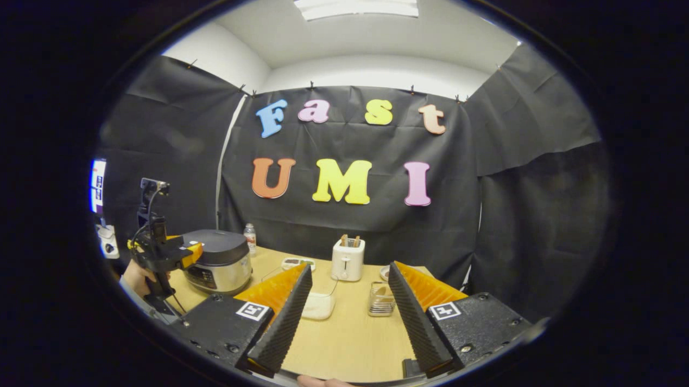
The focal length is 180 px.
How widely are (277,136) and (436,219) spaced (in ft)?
4.145

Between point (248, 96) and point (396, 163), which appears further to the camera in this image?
point (248, 96)

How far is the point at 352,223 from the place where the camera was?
1.034m

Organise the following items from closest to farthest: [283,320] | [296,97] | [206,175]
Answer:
[283,320] < [206,175] < [296,97]

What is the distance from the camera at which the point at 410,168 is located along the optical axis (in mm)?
1040

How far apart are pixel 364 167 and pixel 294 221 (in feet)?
1.952

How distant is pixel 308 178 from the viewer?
1107 millimetres

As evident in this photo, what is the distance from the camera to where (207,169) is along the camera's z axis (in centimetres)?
98.9

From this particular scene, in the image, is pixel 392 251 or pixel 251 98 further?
pixel 251 98

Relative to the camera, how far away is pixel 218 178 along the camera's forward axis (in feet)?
3.612

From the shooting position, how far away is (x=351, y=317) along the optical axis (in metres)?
0.380

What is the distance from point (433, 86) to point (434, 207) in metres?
1.210

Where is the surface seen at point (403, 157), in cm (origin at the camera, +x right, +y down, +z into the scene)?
(37.9, -26.7, 107.1)

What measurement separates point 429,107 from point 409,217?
96.4 cm

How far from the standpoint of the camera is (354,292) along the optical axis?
21.47 inches

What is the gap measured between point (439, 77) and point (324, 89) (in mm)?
1139

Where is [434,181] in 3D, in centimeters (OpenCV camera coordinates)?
(56.5, -8.6, 100.4)

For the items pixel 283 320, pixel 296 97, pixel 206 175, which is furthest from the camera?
pixel 296 97

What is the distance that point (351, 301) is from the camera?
48.1 centimetres

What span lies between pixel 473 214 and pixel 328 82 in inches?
62.45

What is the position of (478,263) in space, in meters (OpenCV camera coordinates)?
(0.879, 0.515, 0.811)

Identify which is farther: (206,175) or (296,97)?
(296,97)

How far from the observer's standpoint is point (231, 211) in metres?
1.095
